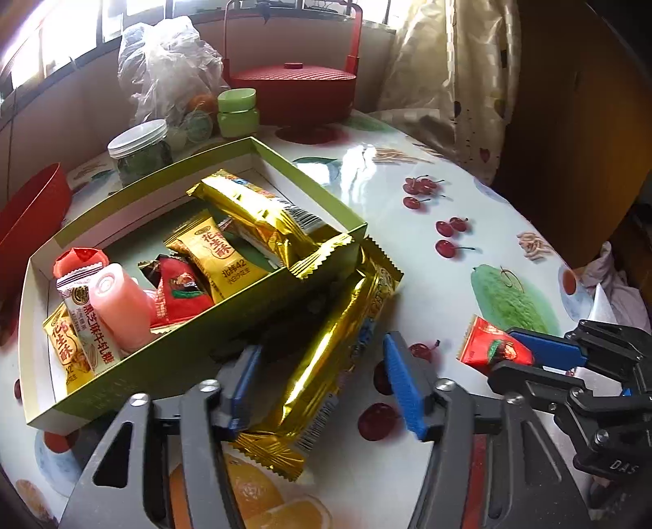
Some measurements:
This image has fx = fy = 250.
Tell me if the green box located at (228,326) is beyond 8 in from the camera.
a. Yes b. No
b.
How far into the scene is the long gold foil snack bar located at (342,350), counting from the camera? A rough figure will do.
4 in.
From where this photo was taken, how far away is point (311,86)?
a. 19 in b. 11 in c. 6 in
b.
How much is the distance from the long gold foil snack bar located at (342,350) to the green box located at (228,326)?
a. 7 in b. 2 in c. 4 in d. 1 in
b.
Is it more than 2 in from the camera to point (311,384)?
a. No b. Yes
b.
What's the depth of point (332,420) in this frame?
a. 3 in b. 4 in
b.
